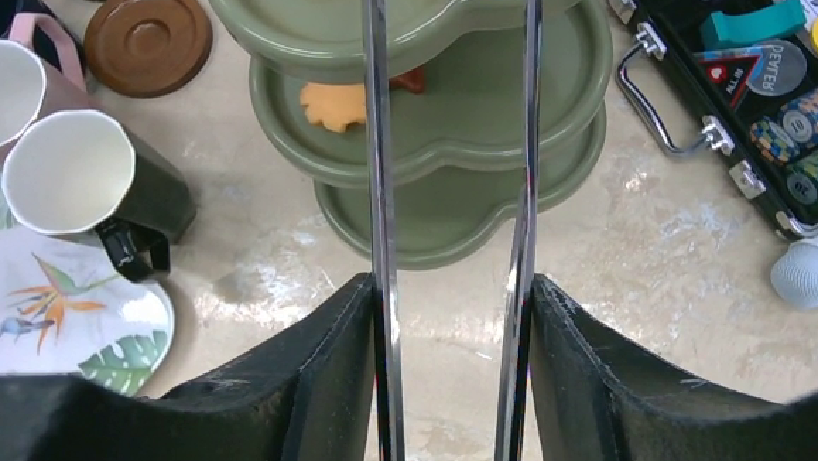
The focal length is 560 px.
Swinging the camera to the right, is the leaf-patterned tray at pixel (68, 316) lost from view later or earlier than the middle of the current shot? earlier
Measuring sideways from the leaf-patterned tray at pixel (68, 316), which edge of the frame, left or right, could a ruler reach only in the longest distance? right
